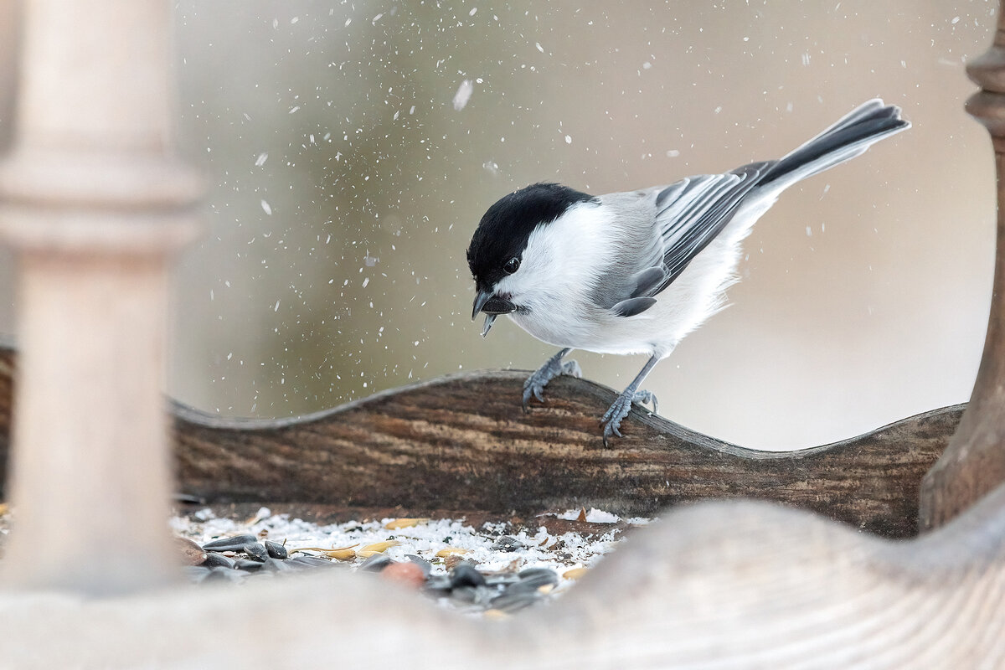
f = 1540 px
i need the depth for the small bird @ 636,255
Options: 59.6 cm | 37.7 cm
37.7 cm
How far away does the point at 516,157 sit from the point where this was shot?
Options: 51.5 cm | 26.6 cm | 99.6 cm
51.5 cm
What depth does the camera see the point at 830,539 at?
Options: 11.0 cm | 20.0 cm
20.0 cm
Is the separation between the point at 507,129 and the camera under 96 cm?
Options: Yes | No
Yes
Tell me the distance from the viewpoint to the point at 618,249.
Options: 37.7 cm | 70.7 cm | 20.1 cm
37.7 cm
